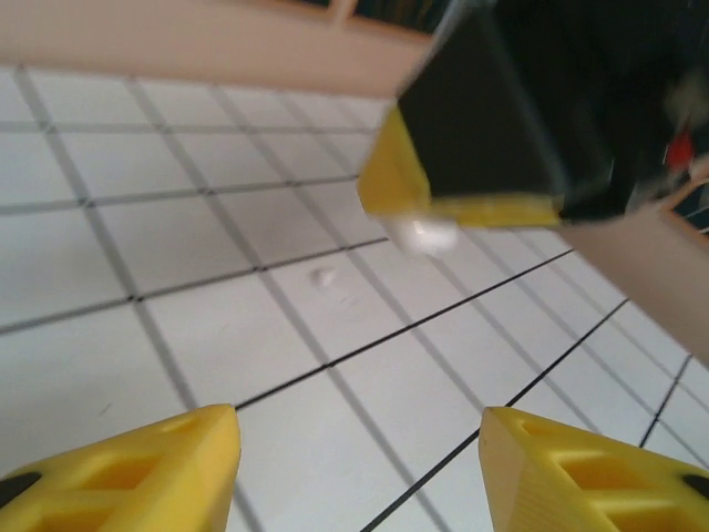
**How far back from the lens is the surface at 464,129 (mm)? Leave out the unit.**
125

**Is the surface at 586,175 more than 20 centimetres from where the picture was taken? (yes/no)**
No

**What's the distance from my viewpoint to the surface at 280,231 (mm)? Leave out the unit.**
408

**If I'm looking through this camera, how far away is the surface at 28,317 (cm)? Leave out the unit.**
25.8

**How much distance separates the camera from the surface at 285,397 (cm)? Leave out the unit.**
29.0

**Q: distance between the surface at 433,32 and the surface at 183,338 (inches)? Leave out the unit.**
27.5

